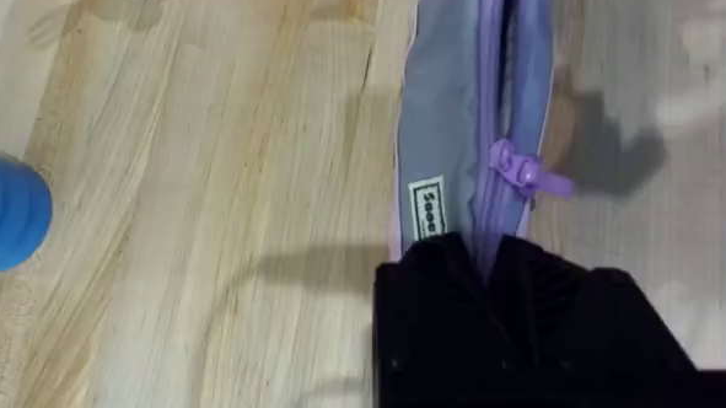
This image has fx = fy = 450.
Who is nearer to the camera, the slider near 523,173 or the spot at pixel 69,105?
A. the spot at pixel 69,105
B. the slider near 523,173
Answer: B.
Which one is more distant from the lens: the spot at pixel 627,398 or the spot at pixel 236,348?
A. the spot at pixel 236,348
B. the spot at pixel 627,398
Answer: A.
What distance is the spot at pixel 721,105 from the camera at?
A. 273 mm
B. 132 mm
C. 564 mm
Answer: A.
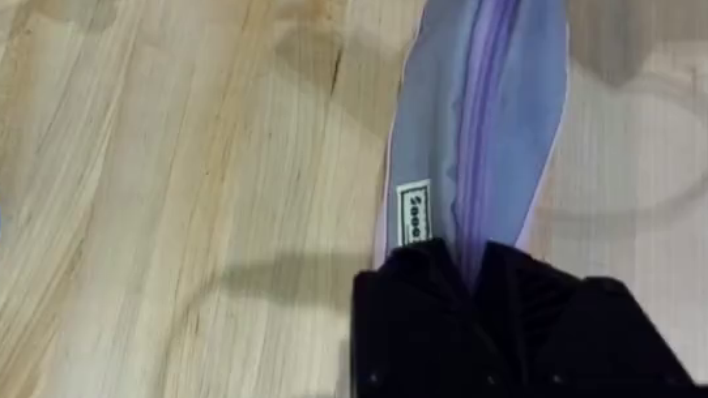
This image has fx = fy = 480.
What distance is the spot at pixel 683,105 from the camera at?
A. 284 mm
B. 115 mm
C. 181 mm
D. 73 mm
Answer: A.
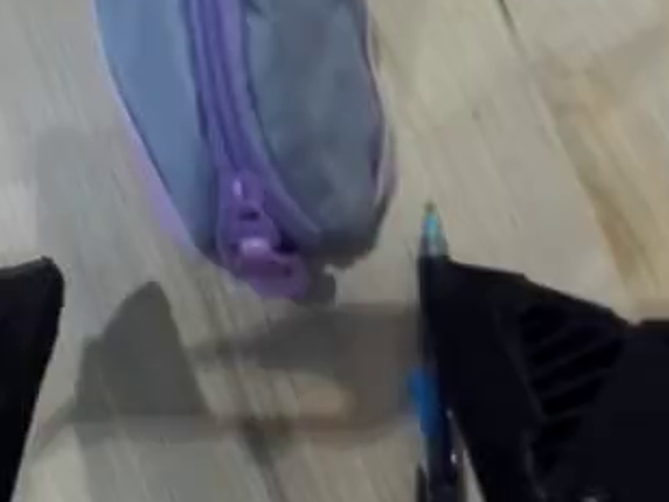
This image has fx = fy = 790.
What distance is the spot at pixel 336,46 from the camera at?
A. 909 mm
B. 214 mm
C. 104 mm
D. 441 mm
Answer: B.
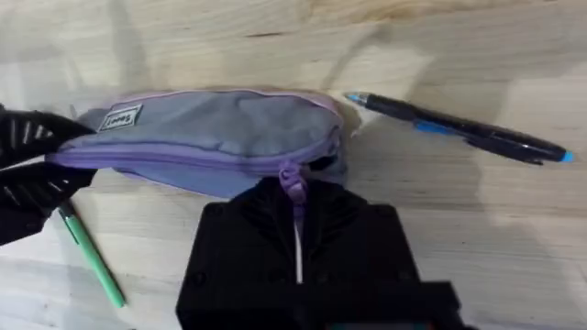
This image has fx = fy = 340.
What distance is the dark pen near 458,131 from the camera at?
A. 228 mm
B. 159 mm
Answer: A.
